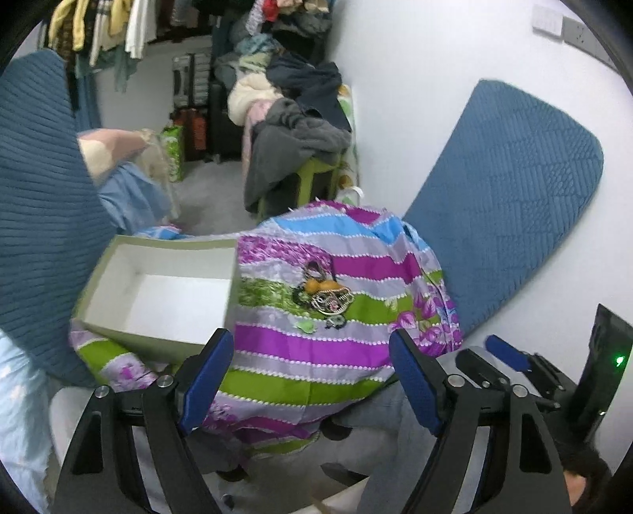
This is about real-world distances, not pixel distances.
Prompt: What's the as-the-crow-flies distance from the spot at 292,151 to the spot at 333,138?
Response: 14.7 cm.

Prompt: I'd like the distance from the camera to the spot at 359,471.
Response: 53.3 cm.

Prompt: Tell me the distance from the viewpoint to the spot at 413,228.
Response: 54.5 cm.

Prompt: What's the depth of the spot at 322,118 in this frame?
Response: 84.9 cm.

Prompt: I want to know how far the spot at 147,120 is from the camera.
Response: 159.0 cm.

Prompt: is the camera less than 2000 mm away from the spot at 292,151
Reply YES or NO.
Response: YES.

